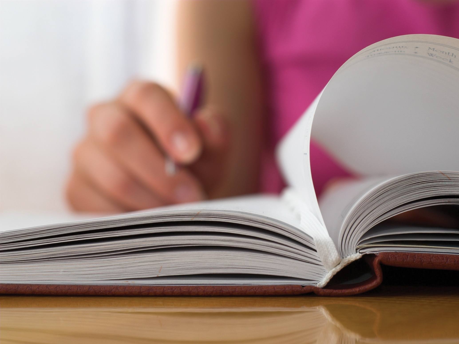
the surface at (100, 18)/the pen farther from lens ... The surface at (100, 18)
measured depth of the surface at (356, 20) ... 16.0 inches
the pen at (187, 103) distance from the surface at (165, 183) ... 2.3 inches
